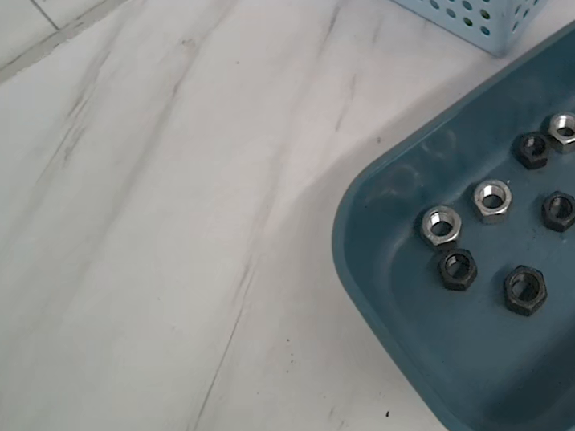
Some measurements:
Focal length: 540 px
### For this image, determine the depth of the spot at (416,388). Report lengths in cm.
23.2 centimeters

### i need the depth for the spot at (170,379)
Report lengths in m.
0.333 meters

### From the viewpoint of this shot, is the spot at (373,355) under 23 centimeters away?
no

